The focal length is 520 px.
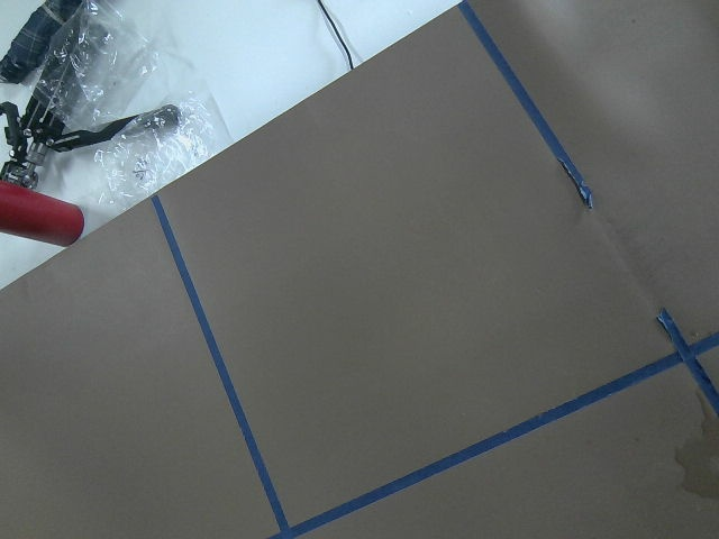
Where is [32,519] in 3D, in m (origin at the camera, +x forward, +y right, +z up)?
(0.591, -0.374, -0.282)

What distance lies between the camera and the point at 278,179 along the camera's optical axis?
1.850 feet

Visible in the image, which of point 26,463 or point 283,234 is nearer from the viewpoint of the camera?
point 283,234

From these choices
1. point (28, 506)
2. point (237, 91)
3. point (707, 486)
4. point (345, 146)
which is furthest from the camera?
point (237, 91)

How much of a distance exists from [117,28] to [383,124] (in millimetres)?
451

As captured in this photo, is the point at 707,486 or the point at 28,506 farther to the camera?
the point at 28,506

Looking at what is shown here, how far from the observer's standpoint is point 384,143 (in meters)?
0.538

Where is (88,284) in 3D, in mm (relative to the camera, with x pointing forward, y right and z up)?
(612, -319, -14)

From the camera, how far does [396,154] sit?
53.3 centimetres

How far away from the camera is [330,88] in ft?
1.842

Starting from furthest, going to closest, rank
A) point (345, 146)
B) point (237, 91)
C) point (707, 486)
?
point (237, 91)
point (345, 146)
point (707, 486)

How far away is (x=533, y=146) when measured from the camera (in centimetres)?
49.8

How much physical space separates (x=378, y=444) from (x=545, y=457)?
0.152 m

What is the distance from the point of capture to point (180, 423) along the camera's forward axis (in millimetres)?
558

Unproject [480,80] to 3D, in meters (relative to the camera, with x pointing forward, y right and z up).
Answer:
(0.520, 0.120, 0.191)

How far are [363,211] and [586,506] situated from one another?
1.107 ft

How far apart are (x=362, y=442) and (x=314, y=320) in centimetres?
12.9

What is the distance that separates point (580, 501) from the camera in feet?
1.473

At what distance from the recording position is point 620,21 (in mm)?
492

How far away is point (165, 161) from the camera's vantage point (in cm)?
72.1

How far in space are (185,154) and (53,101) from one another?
0.676 feet

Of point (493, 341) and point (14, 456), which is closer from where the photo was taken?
point (493, 341)

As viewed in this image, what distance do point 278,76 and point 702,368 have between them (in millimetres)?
586
